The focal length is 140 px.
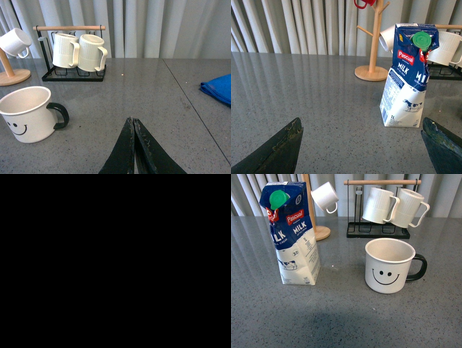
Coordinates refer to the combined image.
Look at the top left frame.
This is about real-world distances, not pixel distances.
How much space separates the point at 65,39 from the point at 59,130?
270 mm

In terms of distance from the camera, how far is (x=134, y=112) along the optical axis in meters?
0.373

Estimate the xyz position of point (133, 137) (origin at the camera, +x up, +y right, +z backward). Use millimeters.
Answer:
(-26, 9, -77)

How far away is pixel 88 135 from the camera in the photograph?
31.0cm

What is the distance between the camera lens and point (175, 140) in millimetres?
295

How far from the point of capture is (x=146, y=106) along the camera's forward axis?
392 mm

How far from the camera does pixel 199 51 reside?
2.350 ft

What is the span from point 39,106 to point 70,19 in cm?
51.8

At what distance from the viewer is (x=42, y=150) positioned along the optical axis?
0.281m

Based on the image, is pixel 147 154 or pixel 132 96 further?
pixel 132 96

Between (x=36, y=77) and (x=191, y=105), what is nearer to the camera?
(x=191, y=105)

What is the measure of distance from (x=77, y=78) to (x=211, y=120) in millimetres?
425

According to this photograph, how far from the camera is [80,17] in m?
0.625

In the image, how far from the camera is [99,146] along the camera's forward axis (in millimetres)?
285

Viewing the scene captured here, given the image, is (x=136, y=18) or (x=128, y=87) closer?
(x=128, y=87)

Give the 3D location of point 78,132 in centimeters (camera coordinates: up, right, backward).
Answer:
(-9.7, -8.2, -31.8)

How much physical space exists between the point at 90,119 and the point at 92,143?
0.239 ft
